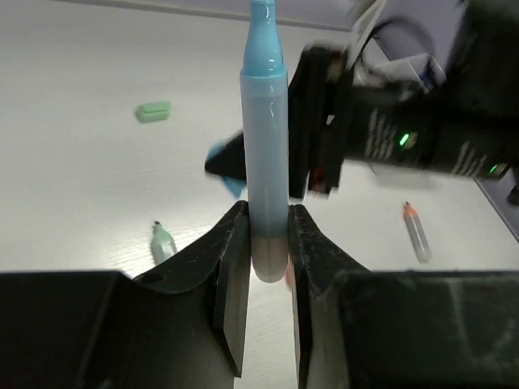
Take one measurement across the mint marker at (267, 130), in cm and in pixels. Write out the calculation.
Physical size ≈ 1.4 cm
Opposite edges: (244, 130), (287, 130)
Apparent size = 287 - 244 = 43 px
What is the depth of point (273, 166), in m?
0.116
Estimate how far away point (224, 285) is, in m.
0.067
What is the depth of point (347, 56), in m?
0.209
